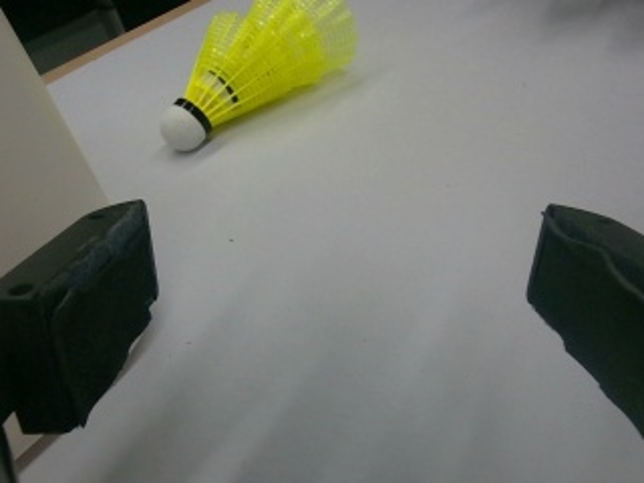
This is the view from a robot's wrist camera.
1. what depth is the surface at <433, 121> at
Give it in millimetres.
I'd estimate 251 mm.
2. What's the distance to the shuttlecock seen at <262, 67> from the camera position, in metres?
The depth is 0.269 m.
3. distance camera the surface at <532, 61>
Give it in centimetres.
That's 28.3 cm.
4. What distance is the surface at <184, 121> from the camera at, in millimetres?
It's 254 mm away.
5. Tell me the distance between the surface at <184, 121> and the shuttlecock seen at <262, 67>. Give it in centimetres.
Looks like 6.0 cm.
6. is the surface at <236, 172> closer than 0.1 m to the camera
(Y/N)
N
